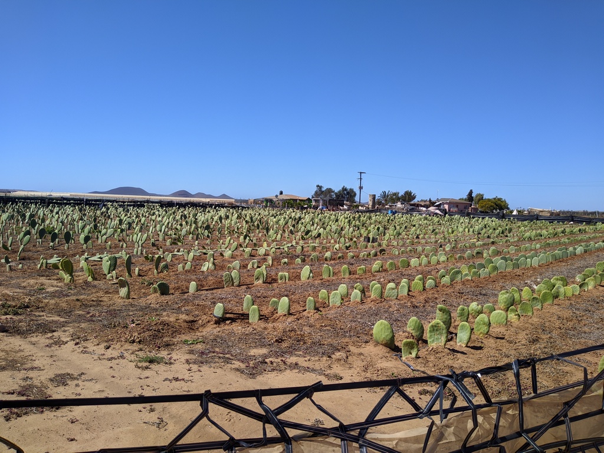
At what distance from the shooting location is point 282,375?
3.96 metres

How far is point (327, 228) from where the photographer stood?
18.5 metres

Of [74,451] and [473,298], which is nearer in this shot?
[74,451]

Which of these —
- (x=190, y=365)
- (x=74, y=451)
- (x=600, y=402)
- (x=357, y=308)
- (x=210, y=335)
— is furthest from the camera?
(x=357, y=308)

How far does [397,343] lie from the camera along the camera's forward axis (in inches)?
193

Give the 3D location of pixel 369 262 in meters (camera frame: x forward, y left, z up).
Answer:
(11.02, -1.56, -0.83)

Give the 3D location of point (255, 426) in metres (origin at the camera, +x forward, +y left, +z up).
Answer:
(3.11, 0.31, -1.31)

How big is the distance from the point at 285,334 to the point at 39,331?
8.34 ft

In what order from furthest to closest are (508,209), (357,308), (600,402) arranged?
(508,209) > (357,308) > (600,402)

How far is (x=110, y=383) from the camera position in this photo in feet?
12.0

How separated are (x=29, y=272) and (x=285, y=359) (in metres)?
6.48

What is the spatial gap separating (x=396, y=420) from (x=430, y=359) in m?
2.92

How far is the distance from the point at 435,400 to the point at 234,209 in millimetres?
31671

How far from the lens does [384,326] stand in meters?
4.62

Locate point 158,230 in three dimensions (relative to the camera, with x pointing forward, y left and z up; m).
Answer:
(16.83, 5.08, -0.14)

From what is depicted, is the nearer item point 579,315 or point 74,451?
point 74,451

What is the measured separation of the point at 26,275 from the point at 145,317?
386cm

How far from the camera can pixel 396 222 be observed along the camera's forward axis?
2517 centimetres

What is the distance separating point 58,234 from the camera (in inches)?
543

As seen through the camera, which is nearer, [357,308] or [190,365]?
[190,365]

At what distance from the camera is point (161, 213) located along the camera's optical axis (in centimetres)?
2397

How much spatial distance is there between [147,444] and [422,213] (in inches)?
1501

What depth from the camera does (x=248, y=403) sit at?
353 cm
